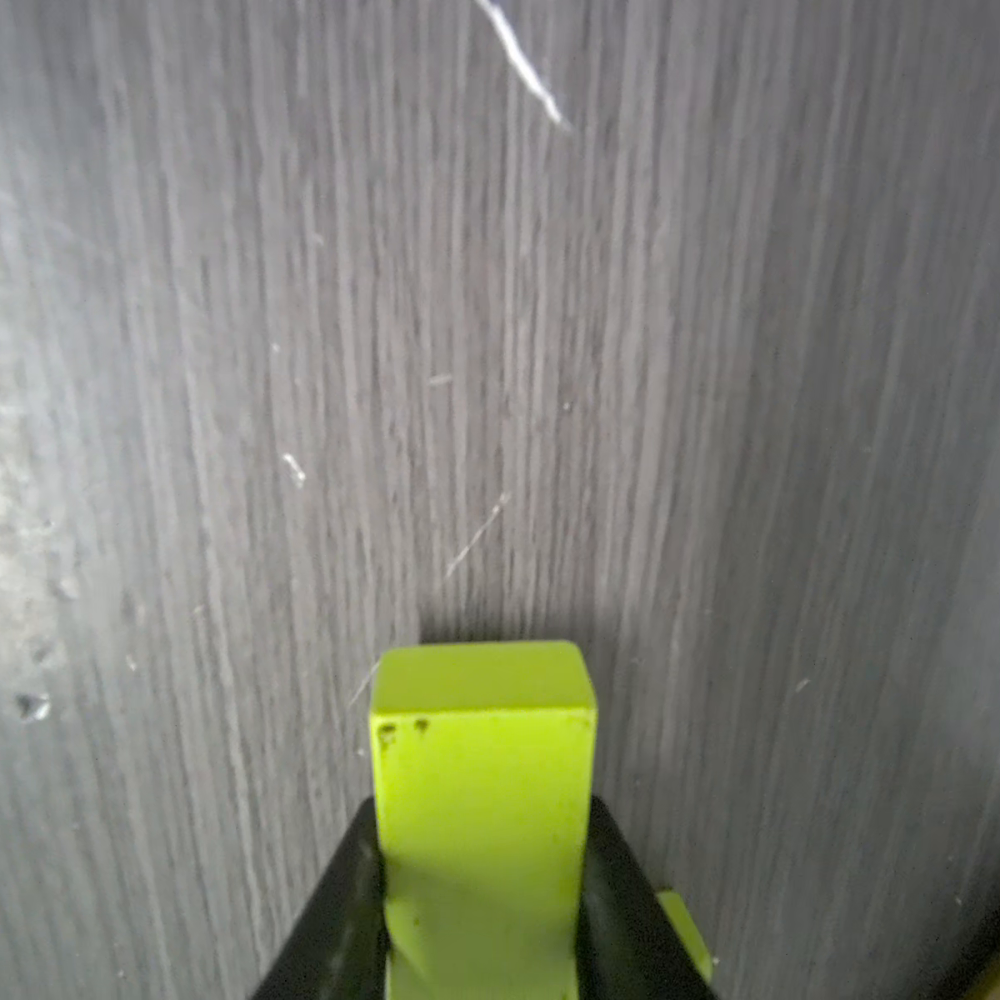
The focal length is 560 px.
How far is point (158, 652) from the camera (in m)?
0.084
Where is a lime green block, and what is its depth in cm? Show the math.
Pixel: (482, 713)
Edges: (377, 821), (587, 821)
Apparent span = 587 - 377 = 210 px
Real span ≈ 2.8 cm
Distance from the camera = focal length · real span / apparent span = 560 · 2.8 / 210 = 7.5 cm
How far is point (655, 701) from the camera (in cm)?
9.9
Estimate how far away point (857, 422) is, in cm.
9.2
